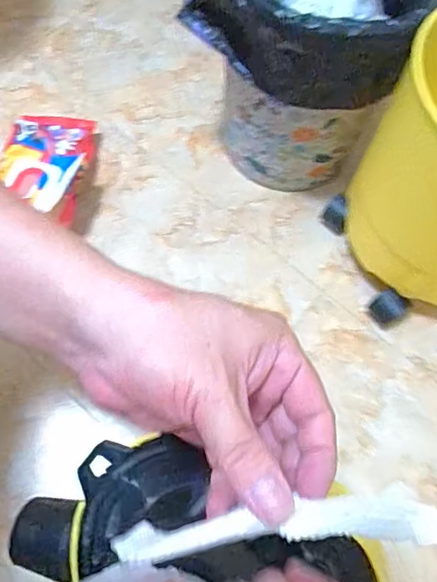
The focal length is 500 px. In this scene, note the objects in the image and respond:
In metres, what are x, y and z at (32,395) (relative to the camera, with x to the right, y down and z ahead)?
(-0.210, 0.116, 0.580)

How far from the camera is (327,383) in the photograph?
60.3cm

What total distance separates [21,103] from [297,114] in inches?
17.21

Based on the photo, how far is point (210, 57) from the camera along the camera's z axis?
76.6 cm

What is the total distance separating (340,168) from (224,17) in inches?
10.32

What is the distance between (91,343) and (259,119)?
43.3 cm

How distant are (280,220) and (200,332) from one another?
0.478m

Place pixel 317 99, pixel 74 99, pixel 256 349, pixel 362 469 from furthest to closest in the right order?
1. pixel 74 99
2. pixel 362 469
3. pixel 317 99
4. pixel 256 349

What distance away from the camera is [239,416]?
0.209m

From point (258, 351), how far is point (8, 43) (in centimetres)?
77.4

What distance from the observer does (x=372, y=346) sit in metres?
0.619

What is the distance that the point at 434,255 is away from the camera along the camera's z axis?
0.534 meters

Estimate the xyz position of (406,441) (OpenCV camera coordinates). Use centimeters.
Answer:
(21.0, 16.7, 57.8)

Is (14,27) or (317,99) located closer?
(317,99)

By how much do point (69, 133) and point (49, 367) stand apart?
0.987 ft

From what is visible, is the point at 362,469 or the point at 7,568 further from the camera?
the point at 362,469

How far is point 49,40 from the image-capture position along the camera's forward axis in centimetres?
78.0

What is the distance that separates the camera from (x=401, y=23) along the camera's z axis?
16.50 inches

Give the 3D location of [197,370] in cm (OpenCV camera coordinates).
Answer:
(-0.8, 3.2, 21.0)

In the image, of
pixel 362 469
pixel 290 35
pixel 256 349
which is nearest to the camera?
pixel 256 349

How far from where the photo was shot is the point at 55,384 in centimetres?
58.5

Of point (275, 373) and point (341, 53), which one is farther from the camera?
point (341, 53)

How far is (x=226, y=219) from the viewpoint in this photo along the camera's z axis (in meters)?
0.675
